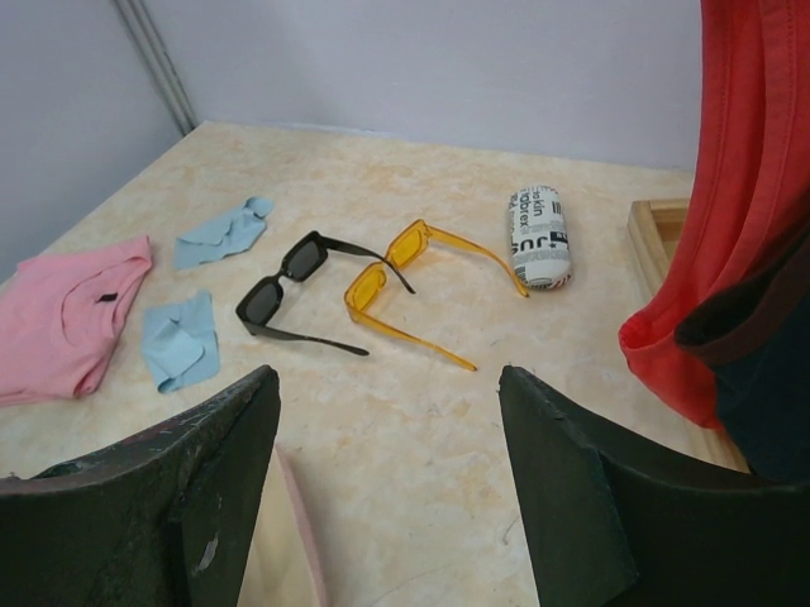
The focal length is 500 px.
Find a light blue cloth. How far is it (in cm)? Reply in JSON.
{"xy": [232, 233], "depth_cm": 68.1}
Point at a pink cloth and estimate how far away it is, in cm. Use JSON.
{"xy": [60, 331], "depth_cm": 58.0}
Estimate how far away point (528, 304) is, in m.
0.528
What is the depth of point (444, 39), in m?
0.654
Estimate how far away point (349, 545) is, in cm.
39.0
